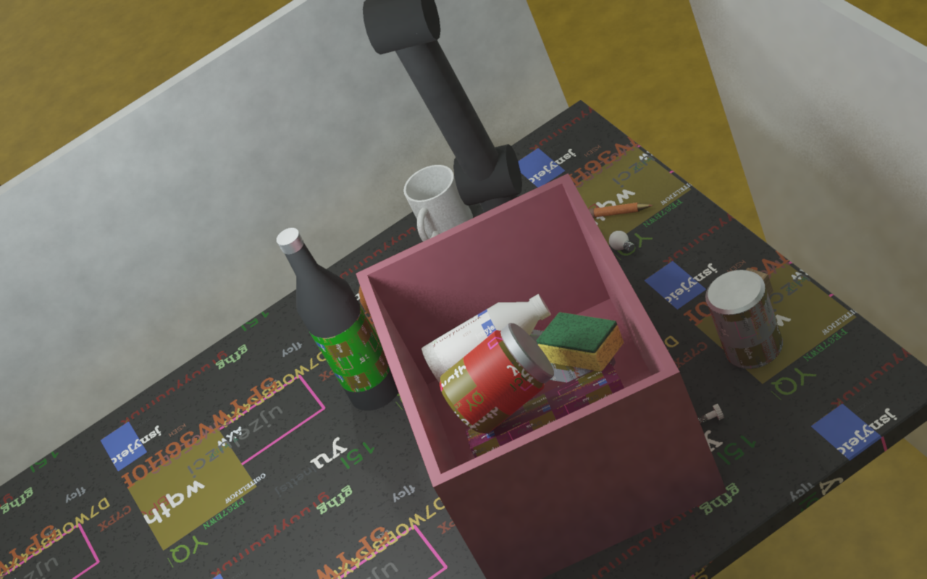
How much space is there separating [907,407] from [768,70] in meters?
0.720

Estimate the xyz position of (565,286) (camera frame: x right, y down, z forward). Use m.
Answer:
(0.137, -0.004, 2.301)

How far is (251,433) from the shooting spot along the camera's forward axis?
2.400m

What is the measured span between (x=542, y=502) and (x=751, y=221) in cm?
168.8

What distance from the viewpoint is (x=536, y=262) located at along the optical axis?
2262 millimetres

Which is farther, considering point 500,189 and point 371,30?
point 500,189

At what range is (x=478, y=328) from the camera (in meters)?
2.113

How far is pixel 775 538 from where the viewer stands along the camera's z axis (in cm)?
297.0

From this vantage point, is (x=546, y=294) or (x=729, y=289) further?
(x=546, y=294)

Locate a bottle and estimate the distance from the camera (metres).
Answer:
(340,328), 2.242 metres

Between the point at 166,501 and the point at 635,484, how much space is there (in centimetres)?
71.3

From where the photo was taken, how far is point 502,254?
2.238m

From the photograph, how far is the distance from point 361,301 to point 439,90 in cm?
37.5

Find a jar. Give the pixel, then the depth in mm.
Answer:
(496, 378), 1971 mm

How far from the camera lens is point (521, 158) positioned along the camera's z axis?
2.617 m

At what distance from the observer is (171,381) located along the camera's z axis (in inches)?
99.86

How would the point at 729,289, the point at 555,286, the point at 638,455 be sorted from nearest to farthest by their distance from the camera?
the point at 638,455 → the point at 729,289 → the point at 555,286

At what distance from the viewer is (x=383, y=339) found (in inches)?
82.84

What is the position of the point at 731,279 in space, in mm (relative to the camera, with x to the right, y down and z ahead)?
(331, -12, 2127)
